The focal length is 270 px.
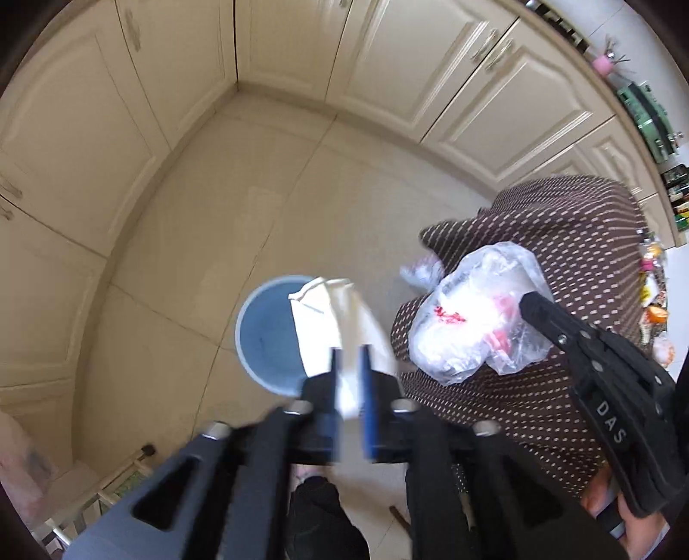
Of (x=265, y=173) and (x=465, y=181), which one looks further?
(x=465, y=181)

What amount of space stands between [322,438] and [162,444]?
898 millimetres

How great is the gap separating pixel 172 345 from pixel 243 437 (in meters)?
0.772

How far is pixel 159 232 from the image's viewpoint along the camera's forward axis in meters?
0.696

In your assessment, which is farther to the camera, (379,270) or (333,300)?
(379,270)

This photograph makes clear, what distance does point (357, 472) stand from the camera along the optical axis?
706mm

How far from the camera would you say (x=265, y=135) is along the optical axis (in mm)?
842

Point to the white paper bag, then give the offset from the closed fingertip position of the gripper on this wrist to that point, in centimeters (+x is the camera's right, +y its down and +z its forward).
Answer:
(334,328), offset (-0.6, -1.3, 1.2)

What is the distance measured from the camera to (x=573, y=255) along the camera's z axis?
221mm

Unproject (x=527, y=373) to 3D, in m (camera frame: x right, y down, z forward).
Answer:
(0.209, 0.099, 0.243)

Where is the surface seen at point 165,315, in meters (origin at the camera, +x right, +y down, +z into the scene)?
(-0.549, 0.083, 0.664)

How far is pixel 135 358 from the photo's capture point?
612 mm

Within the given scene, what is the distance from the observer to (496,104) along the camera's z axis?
58.5 centimetres

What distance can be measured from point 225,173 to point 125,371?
0.744m

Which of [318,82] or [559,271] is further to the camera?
[318,82]

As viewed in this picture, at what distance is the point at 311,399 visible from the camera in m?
0.090

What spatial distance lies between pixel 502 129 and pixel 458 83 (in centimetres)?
22.0

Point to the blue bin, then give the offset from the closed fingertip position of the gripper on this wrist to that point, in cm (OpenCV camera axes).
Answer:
[263, 332], offset (-22.1, 8.4, 54.3)

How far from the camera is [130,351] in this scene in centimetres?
61.1
